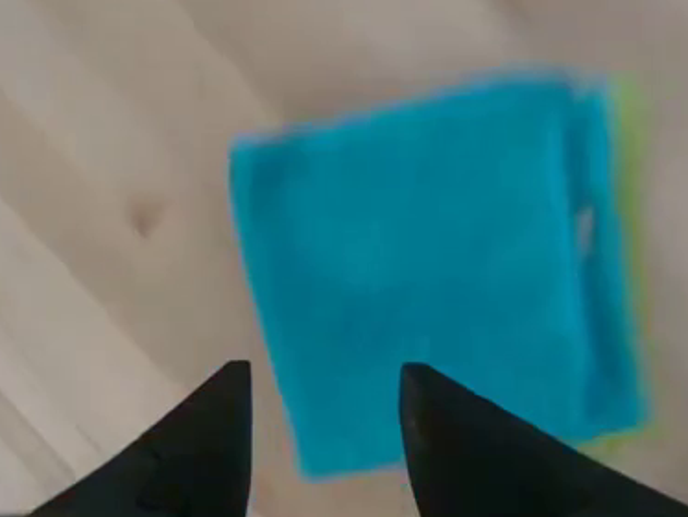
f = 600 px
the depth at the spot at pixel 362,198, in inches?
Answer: 9.8 in.
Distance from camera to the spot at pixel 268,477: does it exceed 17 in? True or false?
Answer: False.
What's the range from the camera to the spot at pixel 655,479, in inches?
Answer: 11.0 in.
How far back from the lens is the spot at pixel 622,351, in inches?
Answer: 10.0 in.
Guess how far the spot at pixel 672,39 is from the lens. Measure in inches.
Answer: 9.7 in.
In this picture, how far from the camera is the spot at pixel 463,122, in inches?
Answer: 9.3 in.
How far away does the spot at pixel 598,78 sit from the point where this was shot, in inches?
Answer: 10.0 in.
